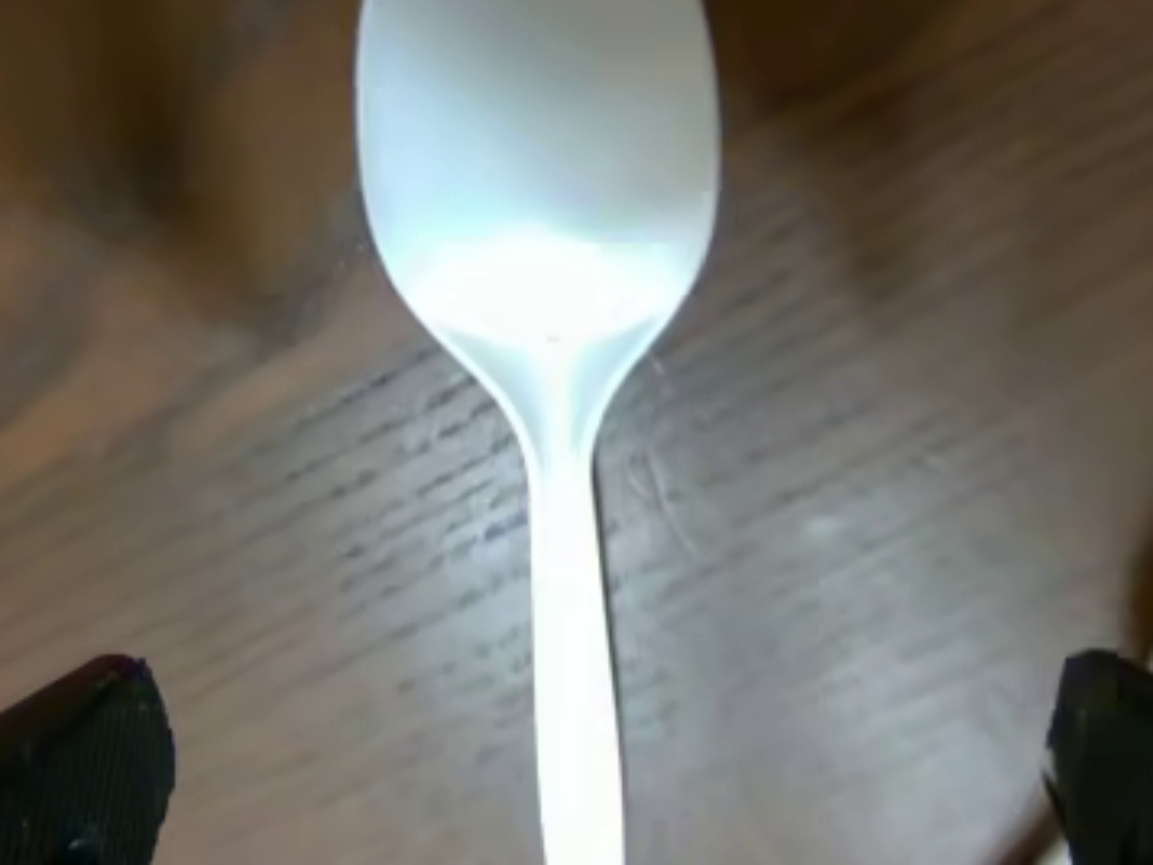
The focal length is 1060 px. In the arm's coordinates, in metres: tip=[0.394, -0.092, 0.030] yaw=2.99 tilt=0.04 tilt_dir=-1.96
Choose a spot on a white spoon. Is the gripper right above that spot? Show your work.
White spoon: pixel (539, 121)
Where the gripper would land: (587, 520)
Error right in the image ≈ -0.005 m
Error up in the image ≈ 0.050 m
Image right, in the arm's axes = (cos(yaw), sin(yaw)) = (cos(2.99), sin(2.99)) = (-0.989, 0.151)
Image up, in the arm's axes = (-sin(yaw), cos(yaw)) = (-0.151, -0.989)
Move = error right × image right + error up × image up = -0.005 × (-0.989, 0.151) + 0.050 × (-0.151, -0.989) = (-0.003, -0.050) m
Target = tip + move = (0.394, -0.092) + (-0.003, -0.050) = (0.391, -0.142) m
Distance to move = √((-0.003)² + (-0.050)²) = 0.050 m
Lined up (within 0.02 m)? 0.050 ≥ 0.02, so no
